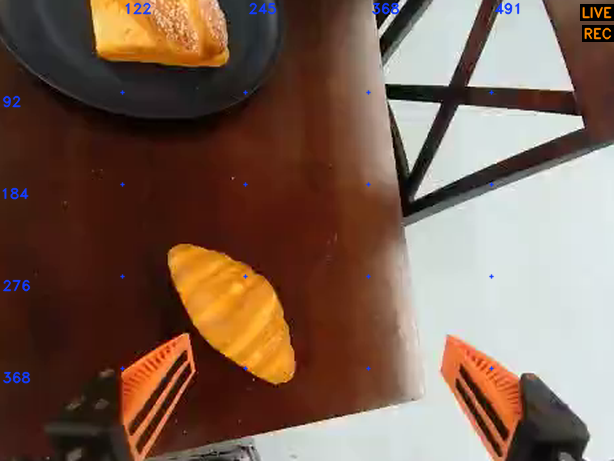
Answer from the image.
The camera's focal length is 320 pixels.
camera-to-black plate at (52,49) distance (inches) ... 11.4
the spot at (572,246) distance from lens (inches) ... 59.8
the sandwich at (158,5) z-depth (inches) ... 10.3
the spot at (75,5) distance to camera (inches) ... 12.2
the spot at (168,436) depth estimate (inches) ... 9.2
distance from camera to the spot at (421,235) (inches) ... 50.4
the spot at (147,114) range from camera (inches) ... 11.5
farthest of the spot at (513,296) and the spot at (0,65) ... spot at (513,296)
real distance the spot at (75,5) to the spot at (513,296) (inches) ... 62.9
